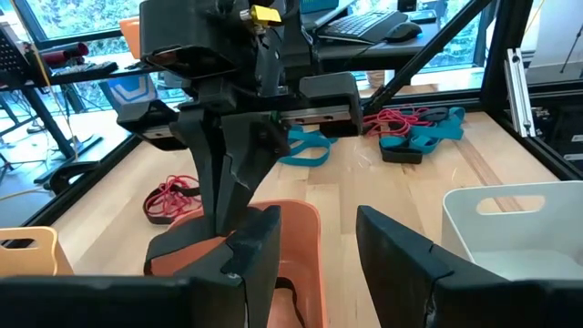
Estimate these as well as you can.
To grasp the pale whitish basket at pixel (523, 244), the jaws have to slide right.
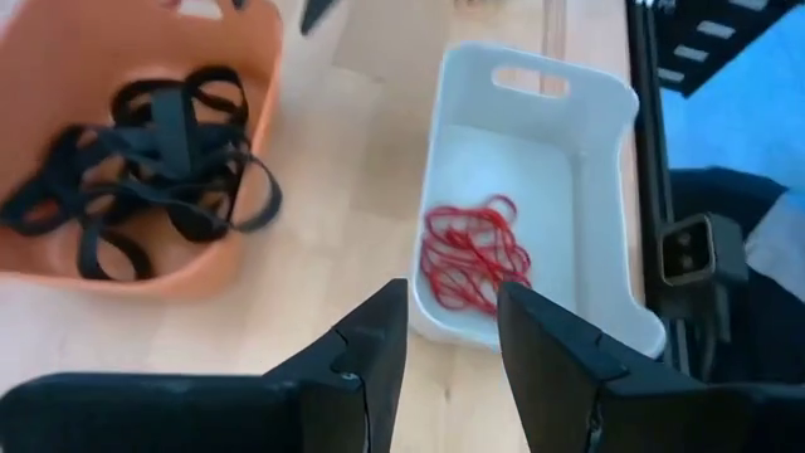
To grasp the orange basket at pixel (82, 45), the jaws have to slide left.
